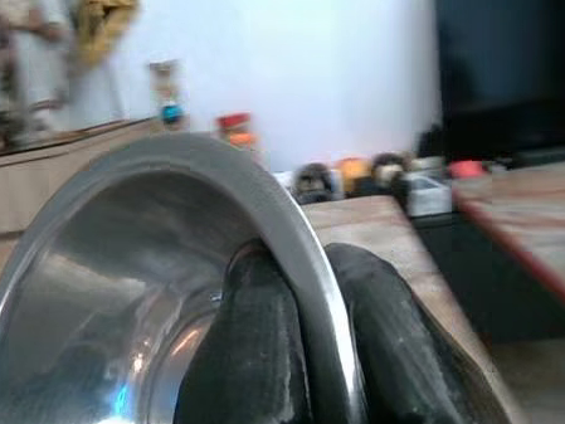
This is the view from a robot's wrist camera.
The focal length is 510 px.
> Which is closer to where the photo was taken from, the surface at x=329, y=281 or the surface at x=414, y=195?
A. the surface at x=414, y=195
B. the surface at x=329, y=281
B
> What's the z-distance of the surface at x=145, y=256 from the camera?
A. 13.8 centimeters
B. 6.7 centimeters
A
> what depth is the surface at x=50, y=306 at
A. 6.6 centimeters
B. 19.8 centimeters
C. 9.5 centimeters
D. 13.7 centimeters
D
> depth check: the surface at x=30, y=379 beyond the surface at x=240, y=256?
A. No
B. Yes
B
